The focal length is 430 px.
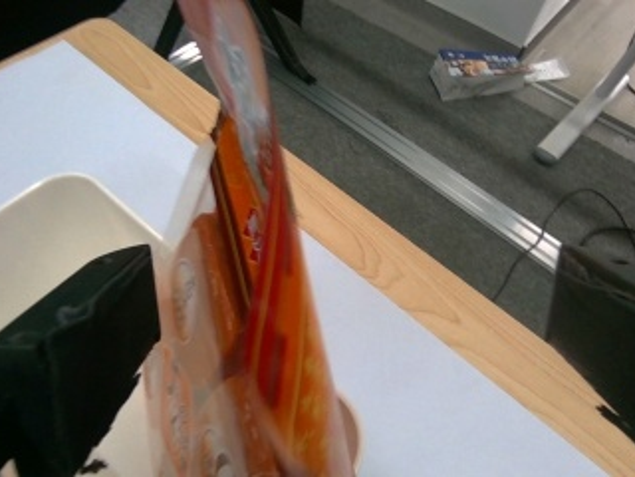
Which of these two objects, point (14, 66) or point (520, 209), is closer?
point (14, 66)

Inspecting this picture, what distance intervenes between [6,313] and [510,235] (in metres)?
1.106

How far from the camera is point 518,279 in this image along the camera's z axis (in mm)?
1067

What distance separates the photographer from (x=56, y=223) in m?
0.271

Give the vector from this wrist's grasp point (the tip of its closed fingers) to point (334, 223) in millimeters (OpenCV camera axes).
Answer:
(6, -19, 262)

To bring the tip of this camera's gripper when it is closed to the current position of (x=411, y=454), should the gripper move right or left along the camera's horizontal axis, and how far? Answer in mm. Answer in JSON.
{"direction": "right", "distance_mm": 52}

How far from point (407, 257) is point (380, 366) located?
10.3 cm

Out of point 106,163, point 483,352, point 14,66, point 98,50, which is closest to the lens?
point 483,352

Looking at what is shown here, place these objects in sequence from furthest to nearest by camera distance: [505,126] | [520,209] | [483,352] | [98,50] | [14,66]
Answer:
[505,126] → [520,209] → [98,50] → [14,66] → [483,352]

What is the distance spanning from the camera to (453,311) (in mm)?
341

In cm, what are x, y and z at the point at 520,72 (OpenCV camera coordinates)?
(63.1, -51.5, 133.5)

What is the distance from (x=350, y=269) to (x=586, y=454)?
20.4 cm

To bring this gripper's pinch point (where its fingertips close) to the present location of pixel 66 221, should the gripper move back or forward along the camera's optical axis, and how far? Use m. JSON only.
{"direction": "forward", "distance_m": 0.162}

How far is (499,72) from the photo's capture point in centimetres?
130.6

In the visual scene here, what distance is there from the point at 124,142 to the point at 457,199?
38.01 inches

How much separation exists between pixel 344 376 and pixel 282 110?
1127 millimetres

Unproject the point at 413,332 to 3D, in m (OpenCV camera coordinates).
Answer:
(0.069, 0.068, 0.311)

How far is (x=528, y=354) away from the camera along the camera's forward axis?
1.069ft

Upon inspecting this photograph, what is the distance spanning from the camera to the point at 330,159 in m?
1.224

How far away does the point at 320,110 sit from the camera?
1.313m

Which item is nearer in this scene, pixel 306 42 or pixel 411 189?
pixel 411 189

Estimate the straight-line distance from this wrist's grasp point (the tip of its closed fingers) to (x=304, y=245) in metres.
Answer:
0.232

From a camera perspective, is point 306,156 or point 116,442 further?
point 306,156

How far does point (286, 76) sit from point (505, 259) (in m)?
0.854

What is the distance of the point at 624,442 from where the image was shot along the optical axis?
0.298 metres

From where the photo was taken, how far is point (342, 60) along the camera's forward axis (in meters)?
1.423

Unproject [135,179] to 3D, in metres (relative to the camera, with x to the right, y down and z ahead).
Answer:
(-0.155, -0.050, 0.365)
